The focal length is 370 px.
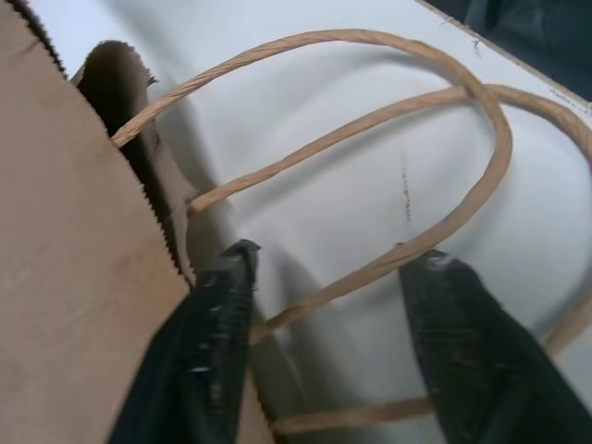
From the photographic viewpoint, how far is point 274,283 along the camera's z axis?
0.122 meters

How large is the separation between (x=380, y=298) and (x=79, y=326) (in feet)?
0.284

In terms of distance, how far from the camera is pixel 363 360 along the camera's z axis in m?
0.102

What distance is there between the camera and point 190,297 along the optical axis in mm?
80

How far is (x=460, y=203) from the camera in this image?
9.5 cm

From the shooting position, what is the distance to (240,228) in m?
0.133

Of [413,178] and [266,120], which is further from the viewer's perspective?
[266,120]

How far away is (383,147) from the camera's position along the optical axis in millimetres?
111

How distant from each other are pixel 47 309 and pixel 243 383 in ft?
0.211

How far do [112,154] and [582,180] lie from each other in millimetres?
124

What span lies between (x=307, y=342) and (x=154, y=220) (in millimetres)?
59

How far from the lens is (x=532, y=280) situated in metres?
0.085

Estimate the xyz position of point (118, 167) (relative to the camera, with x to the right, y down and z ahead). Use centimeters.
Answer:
(-5.0, -1.7, 10.4)

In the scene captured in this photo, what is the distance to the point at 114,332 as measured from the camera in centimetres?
10.3

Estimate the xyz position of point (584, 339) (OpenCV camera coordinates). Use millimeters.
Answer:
(64, 25, 79)

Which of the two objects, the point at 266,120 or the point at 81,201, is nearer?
the point at 81,201

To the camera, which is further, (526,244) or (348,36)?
(348,36)

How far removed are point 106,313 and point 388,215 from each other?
0.085 m

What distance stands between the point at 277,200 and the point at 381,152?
3.9cm

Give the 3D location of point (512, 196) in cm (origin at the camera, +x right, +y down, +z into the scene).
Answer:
(5.5, -0.7, 9.1)

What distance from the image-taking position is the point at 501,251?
88 mm
